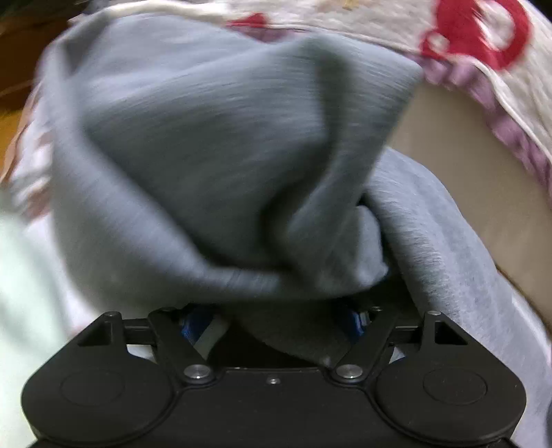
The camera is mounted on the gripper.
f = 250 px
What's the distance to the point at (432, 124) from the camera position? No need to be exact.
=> 29 centimetres
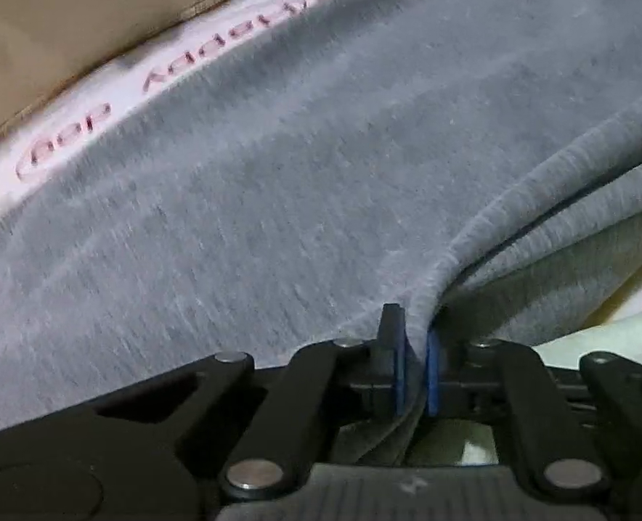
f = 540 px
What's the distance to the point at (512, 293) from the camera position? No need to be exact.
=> 15 centimetres
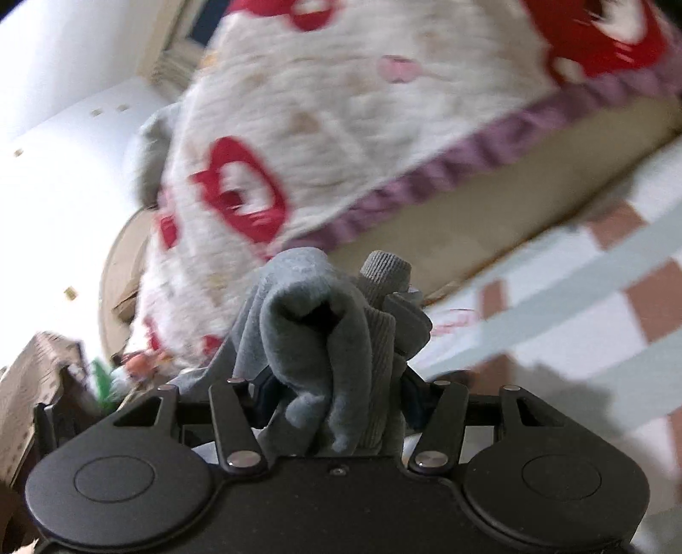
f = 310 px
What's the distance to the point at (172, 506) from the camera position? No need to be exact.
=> 4 centimetres
